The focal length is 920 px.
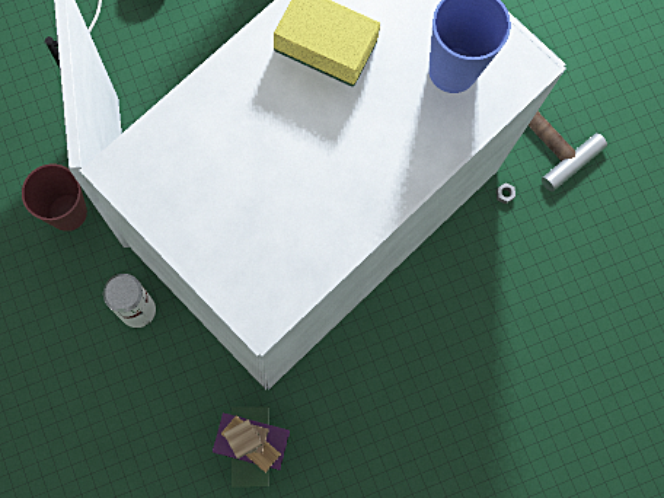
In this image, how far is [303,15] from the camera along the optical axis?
104.2cm

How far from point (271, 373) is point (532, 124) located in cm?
57.1

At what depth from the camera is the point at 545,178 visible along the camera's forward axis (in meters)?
1.406

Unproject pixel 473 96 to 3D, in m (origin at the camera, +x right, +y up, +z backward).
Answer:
(0.162, 0.173, -1.071)

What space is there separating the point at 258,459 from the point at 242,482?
0.076 m

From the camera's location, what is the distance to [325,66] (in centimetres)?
104.8

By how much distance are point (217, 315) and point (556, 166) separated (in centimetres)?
65.2

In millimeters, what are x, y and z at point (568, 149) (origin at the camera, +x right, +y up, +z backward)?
(356, 149, -1416)

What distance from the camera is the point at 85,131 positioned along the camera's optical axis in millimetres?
1086

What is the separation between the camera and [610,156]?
1443mm

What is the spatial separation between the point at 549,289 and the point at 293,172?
526 mm

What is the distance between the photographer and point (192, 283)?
1001mm

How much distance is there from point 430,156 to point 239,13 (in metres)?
0.564

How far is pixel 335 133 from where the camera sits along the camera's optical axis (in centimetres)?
105.2

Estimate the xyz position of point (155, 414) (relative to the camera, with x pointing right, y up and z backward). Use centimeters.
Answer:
(-25.6, -23.9, -131.2)

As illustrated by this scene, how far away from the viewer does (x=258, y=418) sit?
1284mm

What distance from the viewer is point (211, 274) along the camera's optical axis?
1005mm
